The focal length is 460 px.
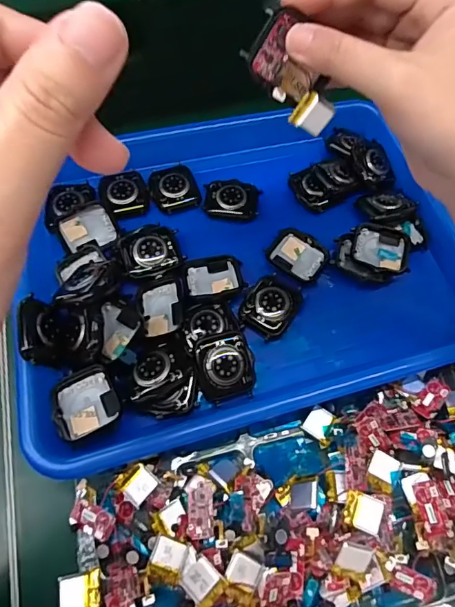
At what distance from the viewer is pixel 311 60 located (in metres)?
0.20

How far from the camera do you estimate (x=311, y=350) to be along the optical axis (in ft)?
1.09

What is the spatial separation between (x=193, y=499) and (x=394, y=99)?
24.0 cm

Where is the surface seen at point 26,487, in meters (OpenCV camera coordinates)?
(-0.126, 0.114, 0.317)

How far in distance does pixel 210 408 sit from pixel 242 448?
0.03 meters

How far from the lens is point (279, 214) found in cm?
37.0

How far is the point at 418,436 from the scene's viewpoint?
30.3 cm

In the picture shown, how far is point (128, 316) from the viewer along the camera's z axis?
1.061 feet

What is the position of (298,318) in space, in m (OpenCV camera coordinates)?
(0.052, 0.010, 0.337)

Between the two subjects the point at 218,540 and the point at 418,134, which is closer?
the point at 418,134

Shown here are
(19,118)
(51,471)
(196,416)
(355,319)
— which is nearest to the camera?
(19,118)

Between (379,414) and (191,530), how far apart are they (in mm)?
134

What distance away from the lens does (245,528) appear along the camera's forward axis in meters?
0.29

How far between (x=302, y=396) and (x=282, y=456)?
3.9cm

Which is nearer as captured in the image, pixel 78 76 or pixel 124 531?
pixel 78 76

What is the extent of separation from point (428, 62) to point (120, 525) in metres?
0.30

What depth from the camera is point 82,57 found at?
0.325 ft

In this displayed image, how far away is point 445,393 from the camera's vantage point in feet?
1.02

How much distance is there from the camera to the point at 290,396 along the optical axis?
0.32 metres

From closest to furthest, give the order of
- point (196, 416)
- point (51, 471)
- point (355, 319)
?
point (51, 471) → point (196, 416) → point (355, 319)

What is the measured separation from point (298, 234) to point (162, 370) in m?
0.14

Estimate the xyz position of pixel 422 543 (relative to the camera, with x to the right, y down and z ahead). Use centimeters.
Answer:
(11.6, 14.0, 28.7)

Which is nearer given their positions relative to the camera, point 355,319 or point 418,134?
point 418,134
